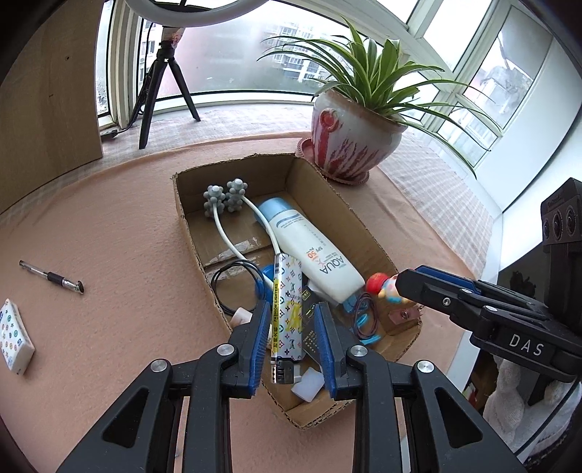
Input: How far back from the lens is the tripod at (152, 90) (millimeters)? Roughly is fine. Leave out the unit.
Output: 244
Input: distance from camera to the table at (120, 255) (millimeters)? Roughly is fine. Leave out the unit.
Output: 195
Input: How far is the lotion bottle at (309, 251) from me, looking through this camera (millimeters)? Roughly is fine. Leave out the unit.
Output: 213
